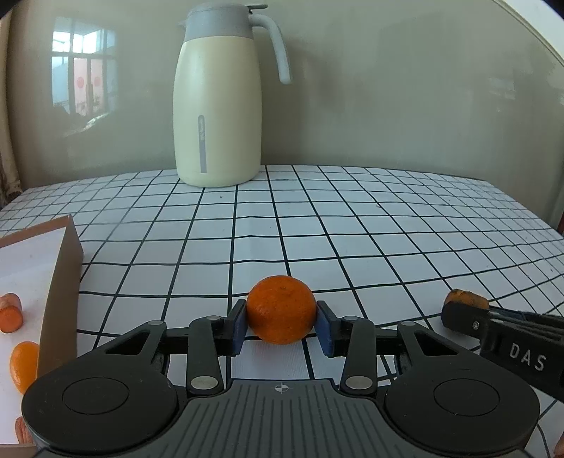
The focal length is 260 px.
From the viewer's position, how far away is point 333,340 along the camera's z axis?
98mm

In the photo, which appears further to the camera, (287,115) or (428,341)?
(287,115)

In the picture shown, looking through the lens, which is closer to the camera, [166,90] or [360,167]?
[166,90]

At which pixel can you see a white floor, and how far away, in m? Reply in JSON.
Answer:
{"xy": [129, 279], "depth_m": 0.195}

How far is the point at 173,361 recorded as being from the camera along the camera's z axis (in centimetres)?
13.5

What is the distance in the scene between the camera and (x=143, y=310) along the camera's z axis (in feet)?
0.554

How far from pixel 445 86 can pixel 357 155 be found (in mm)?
277

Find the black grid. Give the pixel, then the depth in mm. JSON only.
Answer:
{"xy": [352, 229], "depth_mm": 281}

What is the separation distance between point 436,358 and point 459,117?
0.627 metres

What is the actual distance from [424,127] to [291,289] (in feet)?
1.740

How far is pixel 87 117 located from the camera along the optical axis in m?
0.376

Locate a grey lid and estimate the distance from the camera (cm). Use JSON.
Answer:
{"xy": [218, 22], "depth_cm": 24.5}

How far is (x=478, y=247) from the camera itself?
259 millimetres

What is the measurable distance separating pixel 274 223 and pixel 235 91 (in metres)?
0.186

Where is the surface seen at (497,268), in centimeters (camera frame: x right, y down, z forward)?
(24.3, 2.9, 22.5)

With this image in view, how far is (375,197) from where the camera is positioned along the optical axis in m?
0.357

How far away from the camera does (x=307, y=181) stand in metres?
0.396

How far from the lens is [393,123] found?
46.4 centimetres

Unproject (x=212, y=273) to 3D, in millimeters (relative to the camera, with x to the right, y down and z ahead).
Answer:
(-57, 24, 210)

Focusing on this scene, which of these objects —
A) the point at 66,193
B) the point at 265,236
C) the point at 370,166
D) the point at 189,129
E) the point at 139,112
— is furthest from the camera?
the point at 370,166
